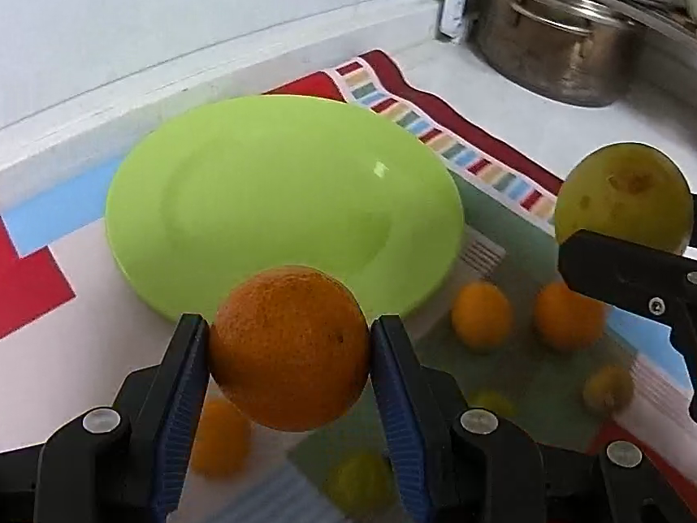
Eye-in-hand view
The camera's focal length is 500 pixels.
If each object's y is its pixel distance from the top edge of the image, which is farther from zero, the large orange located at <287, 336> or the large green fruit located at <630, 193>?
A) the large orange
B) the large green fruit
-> A
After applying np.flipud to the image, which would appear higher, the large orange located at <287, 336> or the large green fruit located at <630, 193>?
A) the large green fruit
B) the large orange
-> B
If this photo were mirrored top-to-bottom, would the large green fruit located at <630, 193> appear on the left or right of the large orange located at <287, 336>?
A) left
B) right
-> B
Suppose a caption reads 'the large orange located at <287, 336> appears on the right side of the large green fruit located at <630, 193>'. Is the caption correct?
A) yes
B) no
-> B
